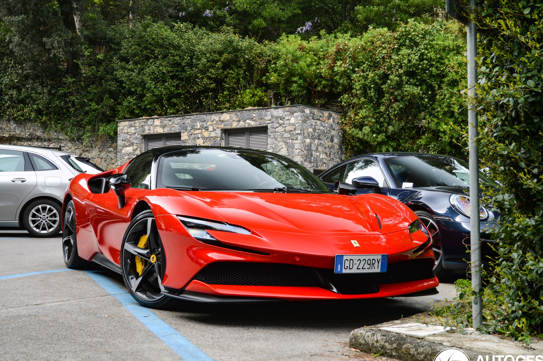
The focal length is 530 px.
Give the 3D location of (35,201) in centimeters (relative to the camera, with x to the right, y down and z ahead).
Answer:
(-418, 36, 947)

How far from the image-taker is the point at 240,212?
3686 mm

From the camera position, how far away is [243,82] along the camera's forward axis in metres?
19.1

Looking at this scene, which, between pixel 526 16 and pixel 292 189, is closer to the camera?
pixel 526 16

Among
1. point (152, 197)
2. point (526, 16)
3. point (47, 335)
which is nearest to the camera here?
point (526, 16)

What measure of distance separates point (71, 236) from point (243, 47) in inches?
559

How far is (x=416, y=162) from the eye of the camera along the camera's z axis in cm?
679

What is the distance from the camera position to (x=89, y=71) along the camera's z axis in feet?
73.7

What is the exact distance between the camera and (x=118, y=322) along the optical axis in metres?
3.63

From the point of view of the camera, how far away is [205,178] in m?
4.48

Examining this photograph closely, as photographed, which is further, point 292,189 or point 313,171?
point 313,171

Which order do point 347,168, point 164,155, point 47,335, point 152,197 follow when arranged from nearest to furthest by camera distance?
point 47,335 → point 152,197 → point 164,155 → point 347,168

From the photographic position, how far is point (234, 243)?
341 cm

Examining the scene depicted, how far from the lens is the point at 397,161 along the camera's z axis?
6.77 meters

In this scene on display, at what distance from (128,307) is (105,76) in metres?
20.0

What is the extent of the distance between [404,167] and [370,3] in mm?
21797

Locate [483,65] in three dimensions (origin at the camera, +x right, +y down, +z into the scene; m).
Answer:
(1.22, -0.66, 3.06)

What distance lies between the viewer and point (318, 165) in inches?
637

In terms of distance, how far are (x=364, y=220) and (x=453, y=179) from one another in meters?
3.07

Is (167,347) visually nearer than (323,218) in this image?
Yes

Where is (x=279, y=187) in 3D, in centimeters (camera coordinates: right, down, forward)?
(6, 6, 448)

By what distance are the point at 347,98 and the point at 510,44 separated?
46.2 feet

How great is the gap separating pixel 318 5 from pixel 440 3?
20.3ft
